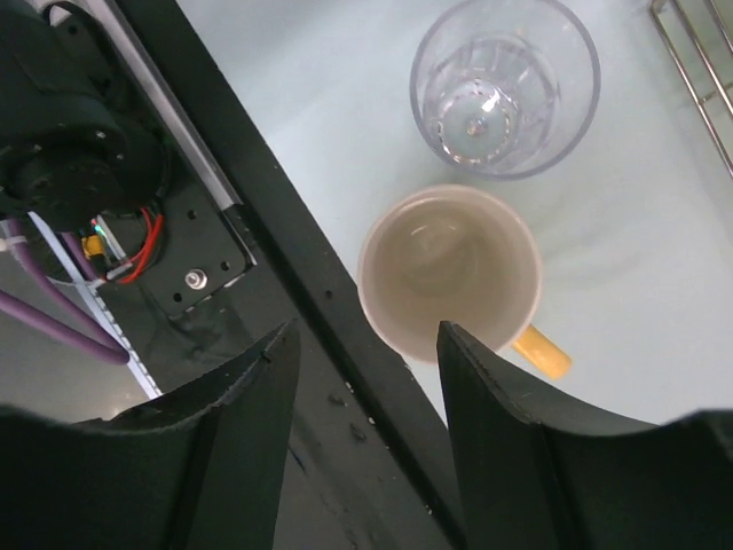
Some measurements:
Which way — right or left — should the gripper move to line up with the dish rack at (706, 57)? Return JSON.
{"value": "right"}
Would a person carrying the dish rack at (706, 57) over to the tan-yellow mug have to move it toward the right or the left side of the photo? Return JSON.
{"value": "left"}
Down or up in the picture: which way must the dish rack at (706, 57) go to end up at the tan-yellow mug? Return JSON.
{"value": "down"}
